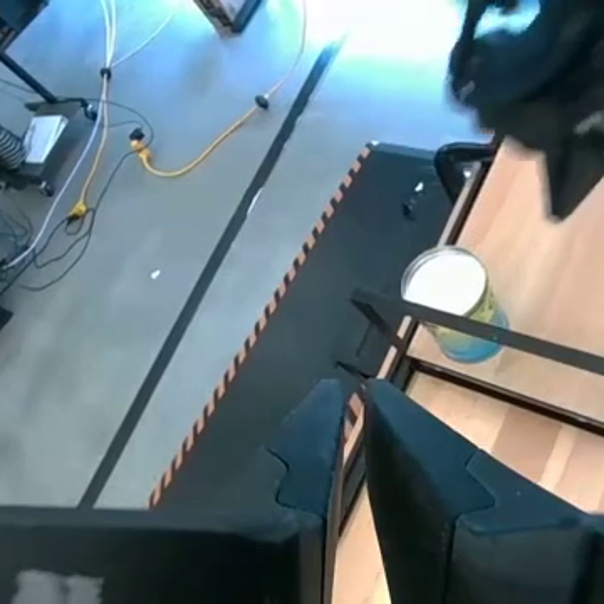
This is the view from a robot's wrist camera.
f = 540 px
How far is the fingertip position from the can at pixel [445, 277]? No need to be exact.
=> Estimated at 348 mm.
